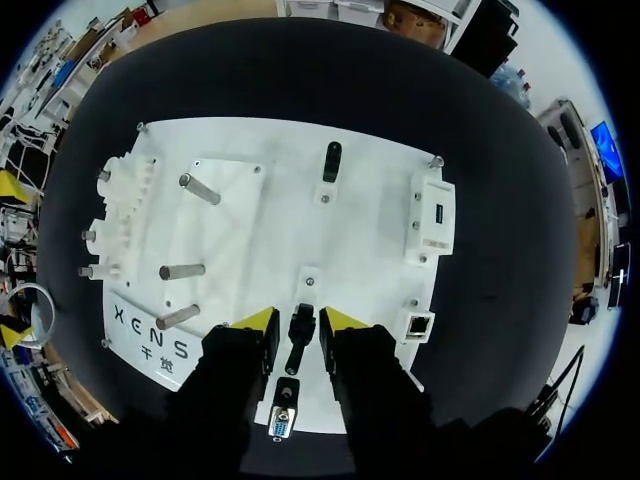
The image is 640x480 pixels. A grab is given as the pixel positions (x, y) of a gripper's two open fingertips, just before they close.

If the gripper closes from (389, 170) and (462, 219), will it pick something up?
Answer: Yes

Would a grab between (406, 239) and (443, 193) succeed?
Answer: No

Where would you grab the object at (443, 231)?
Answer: [[392, 252], [455, 192]]

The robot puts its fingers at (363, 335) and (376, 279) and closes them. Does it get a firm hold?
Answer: No

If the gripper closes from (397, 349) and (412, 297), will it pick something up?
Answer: Yes

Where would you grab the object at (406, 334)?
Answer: [[384, 323], [435, 325]]

